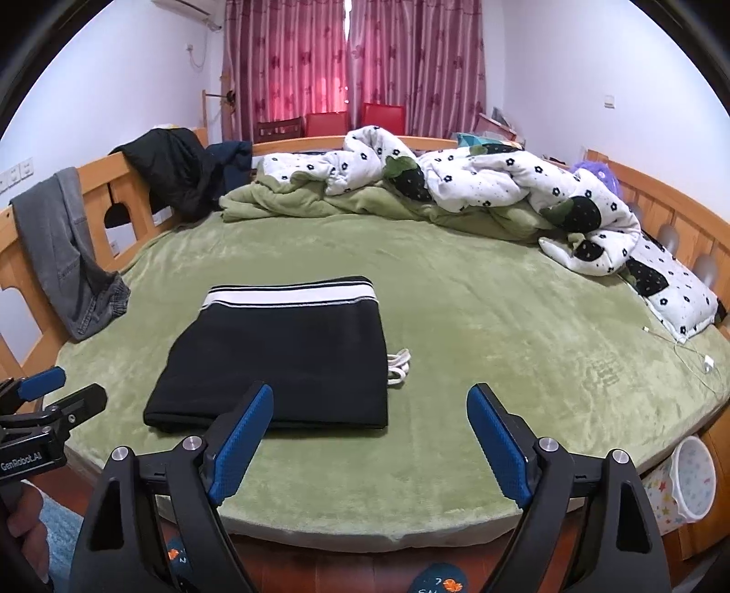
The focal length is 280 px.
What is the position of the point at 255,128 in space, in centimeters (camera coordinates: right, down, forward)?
(-104.7, -166.6, 202.3)

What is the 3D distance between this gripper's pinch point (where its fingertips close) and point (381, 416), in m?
0.20

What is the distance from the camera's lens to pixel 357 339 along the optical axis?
1.222 feet

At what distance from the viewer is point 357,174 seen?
848mm

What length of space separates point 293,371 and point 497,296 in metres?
0.44

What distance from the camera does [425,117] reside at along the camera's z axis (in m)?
2.06

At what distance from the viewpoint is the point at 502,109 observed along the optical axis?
1912 millimetres

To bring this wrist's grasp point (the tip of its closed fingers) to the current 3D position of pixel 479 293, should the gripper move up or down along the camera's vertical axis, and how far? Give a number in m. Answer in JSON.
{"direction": "up", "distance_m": 0.073}

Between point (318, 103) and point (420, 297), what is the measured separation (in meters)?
2.34

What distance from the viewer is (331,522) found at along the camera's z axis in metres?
0.23

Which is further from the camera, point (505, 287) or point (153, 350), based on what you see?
point (505, 287)

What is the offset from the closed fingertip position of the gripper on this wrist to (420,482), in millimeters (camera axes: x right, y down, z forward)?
(55, 154, 139)

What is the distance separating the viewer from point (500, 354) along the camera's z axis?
0.42 metres

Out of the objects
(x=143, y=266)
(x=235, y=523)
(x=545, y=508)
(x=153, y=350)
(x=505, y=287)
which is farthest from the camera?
(x=143, y=266)

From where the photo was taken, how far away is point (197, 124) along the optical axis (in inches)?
62.16

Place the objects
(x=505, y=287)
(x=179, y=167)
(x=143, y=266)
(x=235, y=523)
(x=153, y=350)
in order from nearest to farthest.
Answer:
1. (x=235, y=523)
2. (x=153, y=350)
3. (x=505, y=287)
4. (x=143, y=266)
5. (x=179, y=167)

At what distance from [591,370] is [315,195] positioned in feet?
3.05

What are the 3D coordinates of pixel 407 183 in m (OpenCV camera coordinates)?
(0.120, -0.410, 0.836)

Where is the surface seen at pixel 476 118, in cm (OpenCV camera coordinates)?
(99.5, -180.5, 204.7)

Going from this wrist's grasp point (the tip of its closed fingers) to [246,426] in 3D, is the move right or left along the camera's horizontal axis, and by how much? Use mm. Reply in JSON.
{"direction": "left", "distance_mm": 44}

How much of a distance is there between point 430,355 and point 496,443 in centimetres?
34.8

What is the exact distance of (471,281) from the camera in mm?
606

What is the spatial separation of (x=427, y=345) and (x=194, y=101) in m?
2.48

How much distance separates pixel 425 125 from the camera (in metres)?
2.10

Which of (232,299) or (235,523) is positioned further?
(232,299)

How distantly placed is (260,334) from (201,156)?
940mm
